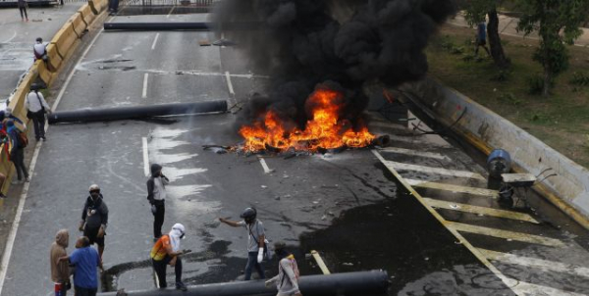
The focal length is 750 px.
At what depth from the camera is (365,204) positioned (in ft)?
53.6

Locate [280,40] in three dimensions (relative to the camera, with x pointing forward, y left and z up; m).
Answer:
(21.61, 0.41, 3.11)

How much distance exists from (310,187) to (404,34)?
5296 mm

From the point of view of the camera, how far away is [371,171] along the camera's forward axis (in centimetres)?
1844

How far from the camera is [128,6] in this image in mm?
45062

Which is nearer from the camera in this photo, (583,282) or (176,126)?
(583,282)

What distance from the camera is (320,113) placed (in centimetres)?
1992

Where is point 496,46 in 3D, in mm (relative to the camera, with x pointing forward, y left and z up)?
(26312, -7103, 3577)

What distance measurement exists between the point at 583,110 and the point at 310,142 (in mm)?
8265

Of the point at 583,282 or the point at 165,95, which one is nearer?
the point at 583,282

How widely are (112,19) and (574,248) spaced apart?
32289 millimetres

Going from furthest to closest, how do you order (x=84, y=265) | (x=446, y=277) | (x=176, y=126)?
1. (x=176, y=126)
2. (x=446, y=277)
3. (x=84, y=265)

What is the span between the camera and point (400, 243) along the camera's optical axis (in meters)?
14.4

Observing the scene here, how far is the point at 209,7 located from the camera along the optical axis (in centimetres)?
4394

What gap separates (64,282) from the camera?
439 inches

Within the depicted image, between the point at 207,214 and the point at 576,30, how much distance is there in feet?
40.6

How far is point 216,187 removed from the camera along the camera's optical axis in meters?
17.4

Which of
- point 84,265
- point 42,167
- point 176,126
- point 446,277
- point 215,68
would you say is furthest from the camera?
point 215,68

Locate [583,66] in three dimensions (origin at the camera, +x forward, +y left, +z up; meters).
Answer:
(26.28, -10.17, 2.88)

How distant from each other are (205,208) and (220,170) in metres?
2.50

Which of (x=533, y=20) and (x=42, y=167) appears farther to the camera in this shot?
(x=533, y=20)

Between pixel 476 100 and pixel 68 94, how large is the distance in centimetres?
1384

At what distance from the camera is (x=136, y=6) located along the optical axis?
4475cm
